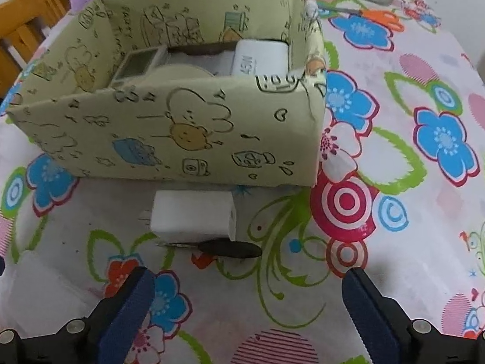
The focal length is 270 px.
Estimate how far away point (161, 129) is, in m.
0.124
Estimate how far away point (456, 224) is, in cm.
16.6
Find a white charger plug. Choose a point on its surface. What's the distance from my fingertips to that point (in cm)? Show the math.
Where the fingertips would meet: at (249, 272), depth ~ 12.9 cm
White charger plug: at (195, 215), depth ~ 14.5 cm
Ahead = object depth - fingertip depth = 14.5 - 12.9 = 1.6 cm
Right of the fingertips ~ -3.0 cm
Down from the fingertips ~ -2.7 cm
Distance = sqrt(ahead**2 + right**2 + down**2) = sqrt(1.6**2 + (-3.0)**2 + (-2.7)**2) = 4.3 cm
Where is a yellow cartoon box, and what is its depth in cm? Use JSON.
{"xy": [180, 135], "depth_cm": 12.8}
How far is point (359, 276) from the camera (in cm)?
10.2
